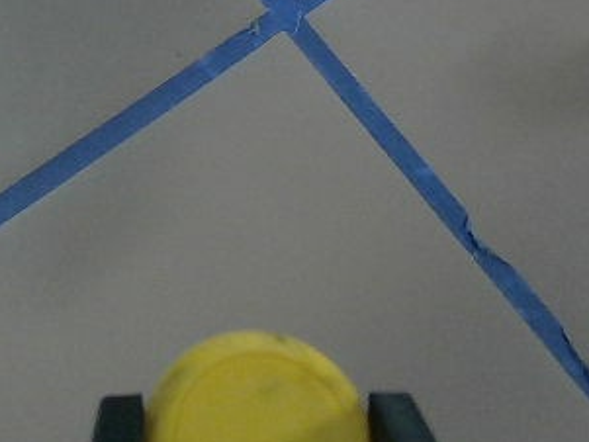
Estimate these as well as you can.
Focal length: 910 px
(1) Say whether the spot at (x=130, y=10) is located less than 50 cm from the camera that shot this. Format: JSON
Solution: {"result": true}
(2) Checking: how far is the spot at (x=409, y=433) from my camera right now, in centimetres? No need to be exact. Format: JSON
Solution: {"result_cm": 15}
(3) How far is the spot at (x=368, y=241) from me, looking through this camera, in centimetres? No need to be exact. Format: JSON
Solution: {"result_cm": 34}
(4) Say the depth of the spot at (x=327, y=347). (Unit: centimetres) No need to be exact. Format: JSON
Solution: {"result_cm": 33}
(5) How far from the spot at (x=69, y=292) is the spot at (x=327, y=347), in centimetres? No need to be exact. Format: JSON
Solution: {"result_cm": 9}
